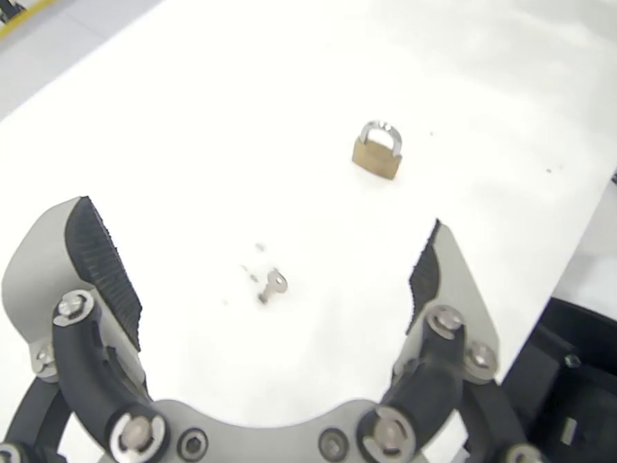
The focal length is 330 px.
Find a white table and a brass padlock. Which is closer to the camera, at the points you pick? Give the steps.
White table: at (479, 16), depth ≈ 40.8 cm
Brass padlock: at (377, 152), depth ≈ 30.1 cm
Depths: 30.1 < 40.8
Answer: brass padlock
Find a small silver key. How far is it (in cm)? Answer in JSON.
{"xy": [274, 283], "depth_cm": 28.4}
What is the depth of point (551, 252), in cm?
27.4
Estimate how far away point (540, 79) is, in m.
0.356
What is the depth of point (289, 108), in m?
0.374
